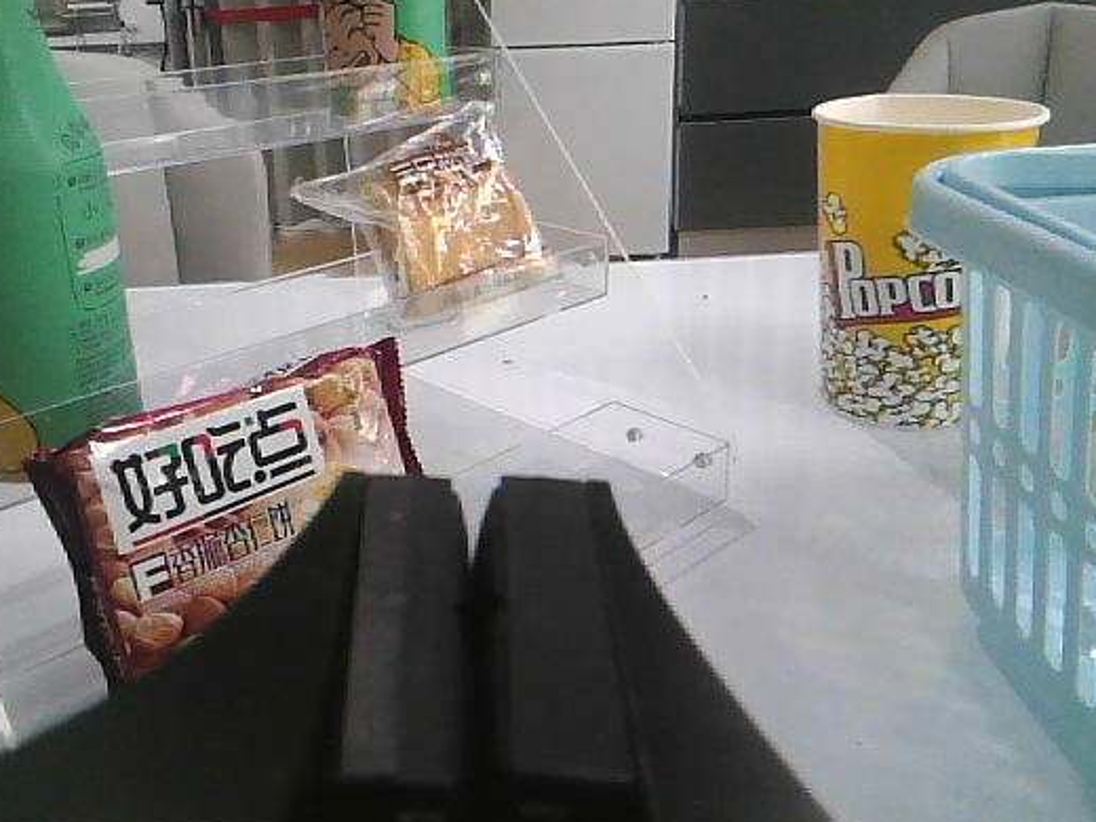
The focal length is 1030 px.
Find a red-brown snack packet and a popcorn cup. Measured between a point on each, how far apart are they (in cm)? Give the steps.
Red-brown snack packet: pixel (171, 504), depth ≈ 34.6 cm
Popcorn cup: pixel (888, 287), depth ≈ 57.2 cm
Difference in the image plane ≈ 33.8 cm
Depth difference = 57.2 − 34.6 = 22.6 cm
Distance = √(difference in the image plane² + depth difference²) = √(33.8² + 22.6²) = 40.7 cm
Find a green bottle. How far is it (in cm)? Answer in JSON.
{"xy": [3, 178], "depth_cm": 33.5}
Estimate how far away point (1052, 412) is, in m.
0.33
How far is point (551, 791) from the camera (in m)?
0.07
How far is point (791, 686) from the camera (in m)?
0.40
